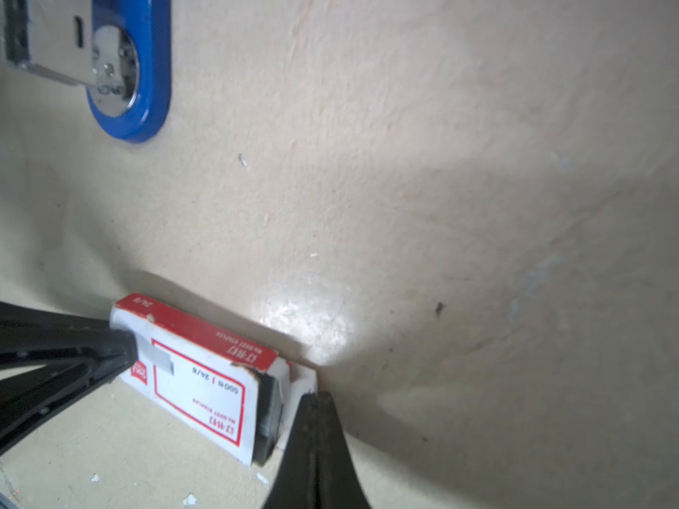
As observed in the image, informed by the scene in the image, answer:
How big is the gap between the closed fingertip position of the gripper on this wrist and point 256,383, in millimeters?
21

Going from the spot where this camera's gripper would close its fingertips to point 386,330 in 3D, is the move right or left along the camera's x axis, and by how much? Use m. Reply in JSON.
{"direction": "right", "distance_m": 0.023}

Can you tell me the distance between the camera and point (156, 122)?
99 mm

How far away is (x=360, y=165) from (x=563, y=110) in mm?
47

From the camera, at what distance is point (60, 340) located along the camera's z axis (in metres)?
0.091

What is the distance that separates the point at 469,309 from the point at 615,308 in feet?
0.099

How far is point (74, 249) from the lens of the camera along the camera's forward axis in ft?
0.431

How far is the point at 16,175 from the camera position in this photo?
0.137 meters

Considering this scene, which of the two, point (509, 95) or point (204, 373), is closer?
point (509, 95)

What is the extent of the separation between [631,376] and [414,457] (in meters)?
0.060

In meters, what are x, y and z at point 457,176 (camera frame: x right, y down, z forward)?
(0.030, -0.019, 0.077)

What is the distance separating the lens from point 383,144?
0.080 m

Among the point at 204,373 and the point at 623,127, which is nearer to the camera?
the point at 623,127

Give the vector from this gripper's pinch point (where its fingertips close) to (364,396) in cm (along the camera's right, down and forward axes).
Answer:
(1.7, -0.6, 0.1)

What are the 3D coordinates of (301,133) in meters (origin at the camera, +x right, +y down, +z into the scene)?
(-0.012, -0.035, 0.087)

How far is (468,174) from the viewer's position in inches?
2.98

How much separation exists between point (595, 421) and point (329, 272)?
0.250ft

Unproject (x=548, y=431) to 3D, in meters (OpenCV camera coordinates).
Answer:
(0.055, 0.044, 0.081)

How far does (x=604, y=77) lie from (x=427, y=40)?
0.038 meters

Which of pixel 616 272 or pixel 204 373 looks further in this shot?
pixel 204 373

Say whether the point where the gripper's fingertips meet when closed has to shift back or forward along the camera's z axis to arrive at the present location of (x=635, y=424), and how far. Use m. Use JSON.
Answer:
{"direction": "back", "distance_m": 0.020}

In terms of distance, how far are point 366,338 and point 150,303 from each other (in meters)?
0.089

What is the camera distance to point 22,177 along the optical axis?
135 mm

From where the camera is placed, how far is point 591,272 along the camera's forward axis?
7.2 centimetres

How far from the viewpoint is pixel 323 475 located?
6.3 cm
